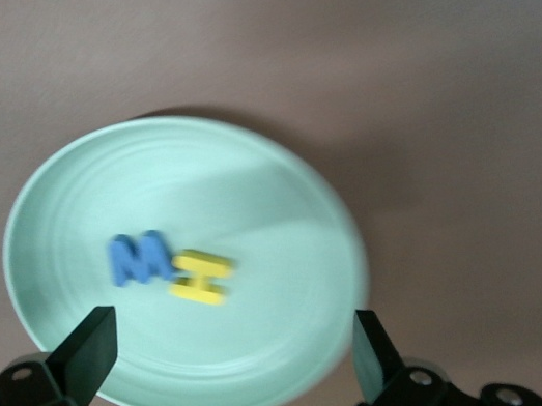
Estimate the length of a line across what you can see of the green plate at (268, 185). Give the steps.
Real size ≈ 21.1 cm
Edges: (3, 268), (367, 268)
Apparent size = 367 - 3 = 364 px
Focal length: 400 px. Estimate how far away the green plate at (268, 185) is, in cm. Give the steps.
Depth = focal length * real size / apparent size = 400 * 21.1 / 364 = 23.2 cm
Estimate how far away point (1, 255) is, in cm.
25.3
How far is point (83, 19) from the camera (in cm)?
20.2
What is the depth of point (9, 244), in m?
0.22
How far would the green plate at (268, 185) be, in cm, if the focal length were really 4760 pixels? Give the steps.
Depth = focal length * real size / apparent size = 4760 * 21.1 / 364 = 275.9 cm
